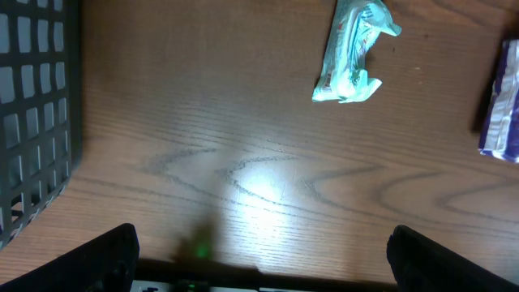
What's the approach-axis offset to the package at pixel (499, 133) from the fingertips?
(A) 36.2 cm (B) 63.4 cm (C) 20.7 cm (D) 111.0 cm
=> (C) 20.7 cm
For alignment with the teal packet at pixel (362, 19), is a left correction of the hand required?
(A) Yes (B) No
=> (B) No
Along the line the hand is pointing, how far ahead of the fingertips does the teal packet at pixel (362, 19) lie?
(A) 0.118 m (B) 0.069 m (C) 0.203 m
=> (C) 0.203 m
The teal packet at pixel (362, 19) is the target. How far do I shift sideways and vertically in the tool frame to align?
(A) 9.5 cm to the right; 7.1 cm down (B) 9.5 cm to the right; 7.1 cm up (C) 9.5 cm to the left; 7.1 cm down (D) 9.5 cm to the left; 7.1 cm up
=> (B) 9.5 cm to the right; 7.1 cm up
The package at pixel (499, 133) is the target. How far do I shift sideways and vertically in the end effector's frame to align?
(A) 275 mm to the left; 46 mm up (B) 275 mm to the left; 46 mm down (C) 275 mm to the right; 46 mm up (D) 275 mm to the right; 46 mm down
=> (D) 275 mm to the right; 46 mm down
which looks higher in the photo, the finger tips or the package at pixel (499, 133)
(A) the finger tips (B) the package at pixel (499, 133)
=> (B) the package at pixel (499, 133)
